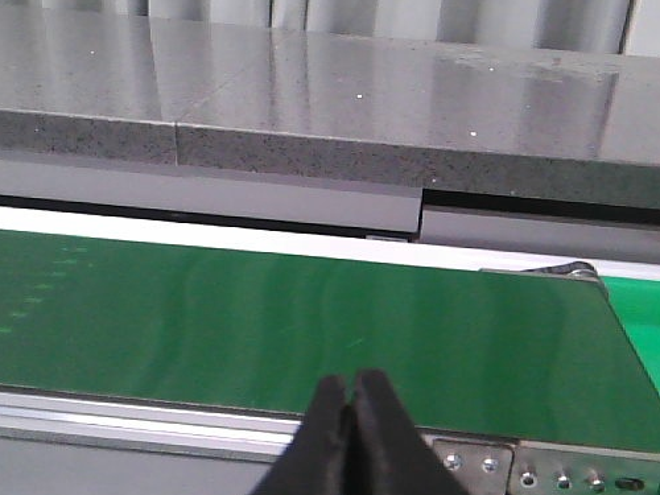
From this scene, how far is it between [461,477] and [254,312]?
0.137 m

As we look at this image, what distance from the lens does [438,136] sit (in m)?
0.580

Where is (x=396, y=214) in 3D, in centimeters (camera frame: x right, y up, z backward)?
(6.1, 3.0, -59.5)

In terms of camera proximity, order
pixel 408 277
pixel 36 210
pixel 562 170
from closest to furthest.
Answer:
pixel 408 277
pixel 562 170
pixel 36 210

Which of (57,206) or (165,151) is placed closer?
(165,151)

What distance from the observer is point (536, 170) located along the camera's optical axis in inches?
21.62

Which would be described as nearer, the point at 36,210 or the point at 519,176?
the point at 519,176

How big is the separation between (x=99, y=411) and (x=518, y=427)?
0.595 ft

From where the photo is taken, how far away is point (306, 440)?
0.291ft

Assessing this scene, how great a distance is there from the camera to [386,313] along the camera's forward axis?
14.02 inches

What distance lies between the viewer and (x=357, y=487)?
0.093m

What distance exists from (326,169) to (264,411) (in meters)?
0.320

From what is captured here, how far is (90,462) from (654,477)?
0.272 metres

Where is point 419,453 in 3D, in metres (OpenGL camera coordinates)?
(0.012, -0.027, -0.084)

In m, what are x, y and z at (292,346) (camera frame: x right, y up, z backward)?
(-0.019, -0.049, -0.325)

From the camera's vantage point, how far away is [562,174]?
0.547 m

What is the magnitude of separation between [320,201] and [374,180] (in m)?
0.058

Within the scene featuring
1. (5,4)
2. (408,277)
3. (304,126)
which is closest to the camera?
(408,277)

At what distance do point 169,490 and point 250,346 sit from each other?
3.37 inches

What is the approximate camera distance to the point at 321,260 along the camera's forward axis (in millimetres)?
406

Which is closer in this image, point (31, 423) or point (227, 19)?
point (31, 423)

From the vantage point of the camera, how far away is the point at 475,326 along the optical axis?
348 mm

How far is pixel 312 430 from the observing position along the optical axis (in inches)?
3.58
